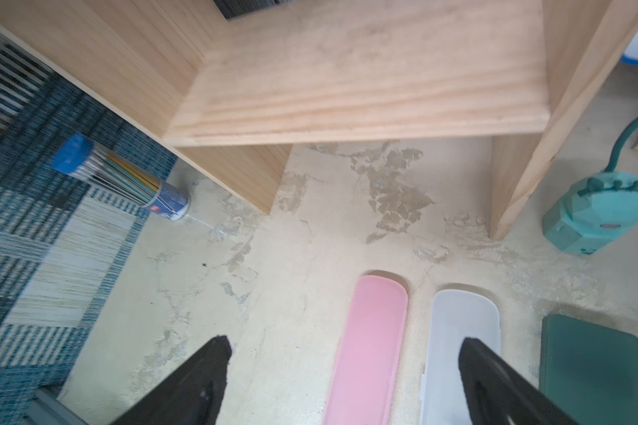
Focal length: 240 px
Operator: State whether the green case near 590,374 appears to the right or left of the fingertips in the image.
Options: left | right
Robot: right
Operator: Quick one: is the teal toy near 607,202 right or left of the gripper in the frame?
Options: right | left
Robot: right
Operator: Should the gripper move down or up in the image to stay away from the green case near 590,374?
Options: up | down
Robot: up
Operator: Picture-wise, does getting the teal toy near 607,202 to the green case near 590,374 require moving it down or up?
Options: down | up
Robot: down
